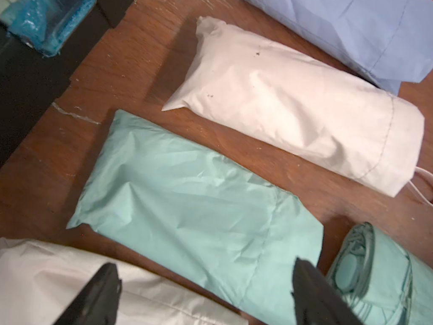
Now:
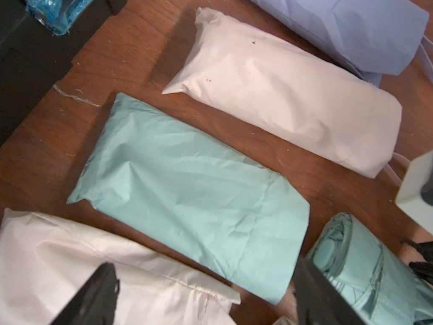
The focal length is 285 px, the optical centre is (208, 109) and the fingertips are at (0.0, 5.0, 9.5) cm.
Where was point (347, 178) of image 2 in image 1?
[364, 195]
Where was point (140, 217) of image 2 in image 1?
[142, 240]
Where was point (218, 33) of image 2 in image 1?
[219, 45]
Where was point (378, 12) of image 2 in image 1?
[395, 14]
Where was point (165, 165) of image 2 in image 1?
[166, 186]
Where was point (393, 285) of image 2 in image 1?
[426, 300]
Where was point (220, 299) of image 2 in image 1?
out of view
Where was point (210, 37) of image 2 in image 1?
[211, 49]
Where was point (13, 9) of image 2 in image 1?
out of view
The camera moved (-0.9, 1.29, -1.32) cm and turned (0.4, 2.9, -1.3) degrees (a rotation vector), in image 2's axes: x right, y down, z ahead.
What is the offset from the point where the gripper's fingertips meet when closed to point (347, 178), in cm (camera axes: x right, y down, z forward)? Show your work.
In image 1: (364, 195)
Lens distortion: small
Without the rotation = (364, 195) rotated by (-0.4, -2.9, 1.3) degrees = (344, 198)
Parallax in y = 198 - 178 = 20 px
Pixels from centre = 198 - 109 = 89 px
Depth = (focal length * move down - pixels from centre * move ahead) / parallax = (285 * 1.29 - 89 * (-1.32)) / 20 = (367.65 - (-117.48)) / 20 = 485.13 / 20 = 24.3 cm
Right of the camera ~ 11.8 cm
Down from the camera ~ 5.5 cm
From the fingertips = (right, down, depth) - fingertips = (11.8, 5.5, 24.3) - (0.0, 5.0, 9.5) = (11.8, 0.5, 14.8) cm
Would the fingertips close on that exact spot? no
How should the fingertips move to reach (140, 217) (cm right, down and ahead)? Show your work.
In image 1: (142, 240)
Lens distortion: small
Without the rotation = (142, 240) rotated by (-0.4, -2.9, 1.3) degrees = (123, 242)
Parallax in y = 242 - 217 = 25 px
Pixels from centre = 242 - 109 = 133 px
Depth = (focal length * move down - pixels from centre * move ahead) / parallax = (285 * 1.29 - 133 * (-1.32)) / 25 = (367.65 - (-175.56)) / 25 = 543.21 / 25 = 21.7 cm
Right of the camera ~ -5.2 cm
Down from the camera ~ 7.7 cm
From the fingertips = (right, down, depth) - fingertips = (-5.2, 7.7, 21.7) - (0.0, 5.0, 9.5) = (-5.2, 2.7, 12.2) cm
Would the fingertips close on that exact spot? no
